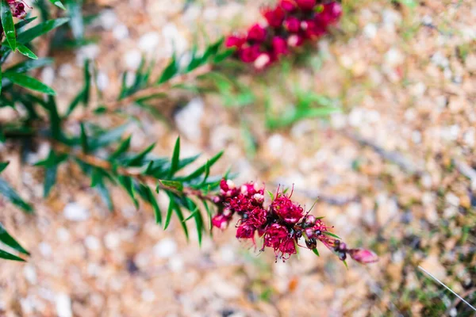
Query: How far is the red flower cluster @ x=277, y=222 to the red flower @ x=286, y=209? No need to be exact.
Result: Around 1 cm.
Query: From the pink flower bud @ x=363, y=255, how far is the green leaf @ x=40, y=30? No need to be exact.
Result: roughly 20 cm
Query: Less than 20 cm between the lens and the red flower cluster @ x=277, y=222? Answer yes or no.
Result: no
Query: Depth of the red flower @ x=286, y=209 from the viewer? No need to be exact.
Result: About 24 cm.
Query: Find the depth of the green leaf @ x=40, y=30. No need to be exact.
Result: 27 cm or so.
